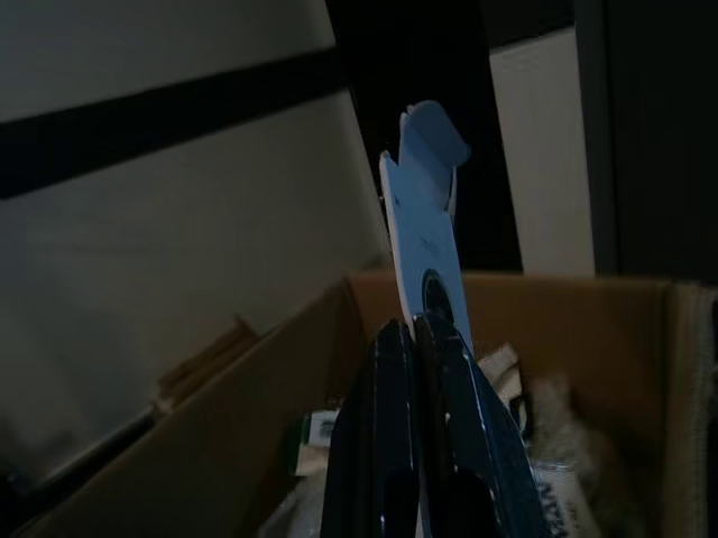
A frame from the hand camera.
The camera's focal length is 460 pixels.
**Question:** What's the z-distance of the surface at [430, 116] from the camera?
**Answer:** Roughly 16.5 centimetres from the viewpoint.

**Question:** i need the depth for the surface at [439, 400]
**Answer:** 7.5 centimetres from the camera.

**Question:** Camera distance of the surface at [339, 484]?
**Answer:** Looks like 6.7 centimetres.

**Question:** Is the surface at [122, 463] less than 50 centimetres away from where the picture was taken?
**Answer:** Yes

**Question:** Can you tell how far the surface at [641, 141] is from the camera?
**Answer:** That's 83.3 centimetres.

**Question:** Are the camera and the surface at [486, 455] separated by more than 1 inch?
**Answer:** Yes

